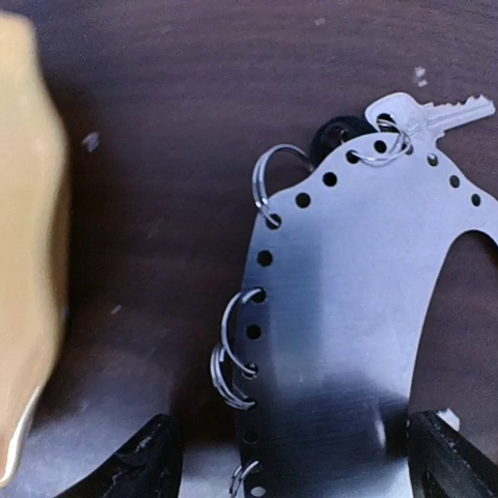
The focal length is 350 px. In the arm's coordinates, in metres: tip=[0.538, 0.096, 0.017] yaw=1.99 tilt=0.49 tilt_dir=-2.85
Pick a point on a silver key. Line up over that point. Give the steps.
Silver key: pixel (423, 112)
Spot straight below the gripper: (293, 436)
Offset right in the image ~ 0.045 m
Offset up in the image ~ 0.099 m
Image right, in the arm's axes = (cos(yaw), sin(yaw)) = (cos(1.99), sin(1.99)) = (-0.407, 0.913)
Image up, in the arm's axes = (-sin(yaw), cos(yaw)) = (-0.913, -0.407)
Move = offset right * image right + offset up * image up = 0.045 * (-0.407, 0.913) + 0.099 * (-0.913, -0.407) = (-0.109, 0.001) m
New position = tip + move = (0.538, 0.096) + (-0.109, 0.001) = (0.429, 0.097) m
Length of the move = sqrt((-0.109)**2 + 0.001**2) = 0.109 m
Already lined up (within 0.02 m)? 0.109 >= 0.02, so no
